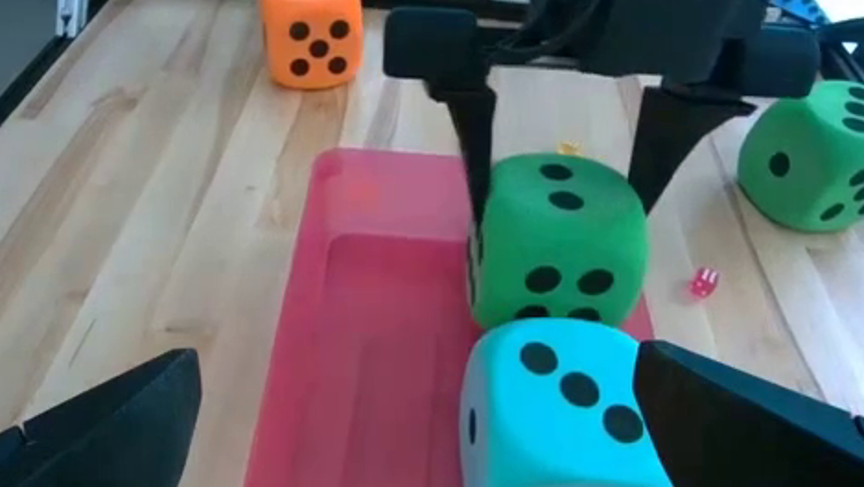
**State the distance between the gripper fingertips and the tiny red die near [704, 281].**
35.1 centimetres

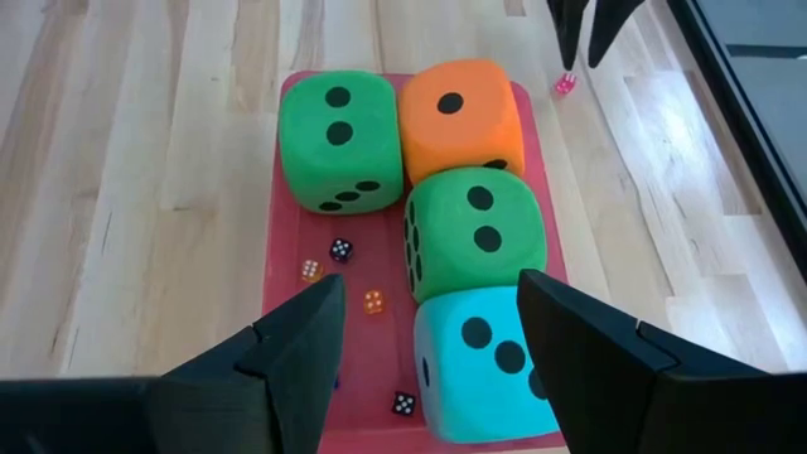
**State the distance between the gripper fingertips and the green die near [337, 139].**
17.6 centimetres

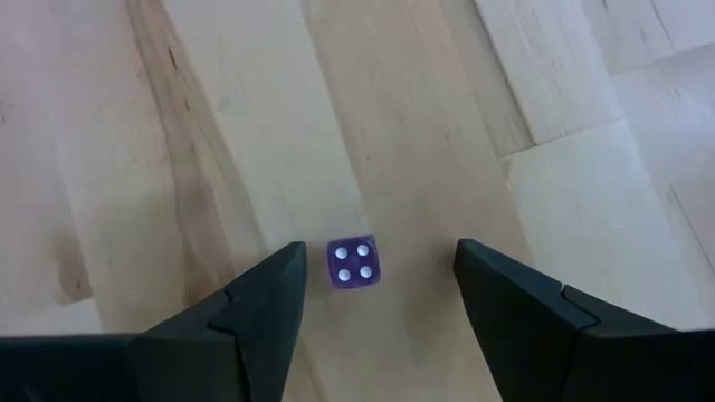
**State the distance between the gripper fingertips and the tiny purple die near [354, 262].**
1.6 centimetres

